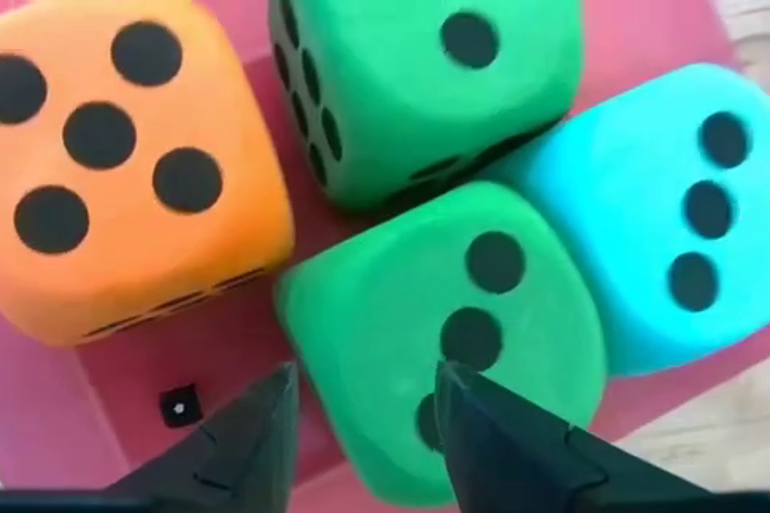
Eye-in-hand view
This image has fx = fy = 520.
Q1. Which is further off, the teal die at column 677, row 215 or the orange die at column 103, row 167?
A1. teal die

Q2. Before I do anything, I need to know how wide the tiny dark bead is. Give it in mm.
A2. 15

Q3. Please report the distance between the lens and the tiny dark bead. Give it in mm.
A3. 199

Q4. How distant is the tiny dark bead at column 177, row 408 from the teal die at column 677, row 215 in mm?
A4. 179

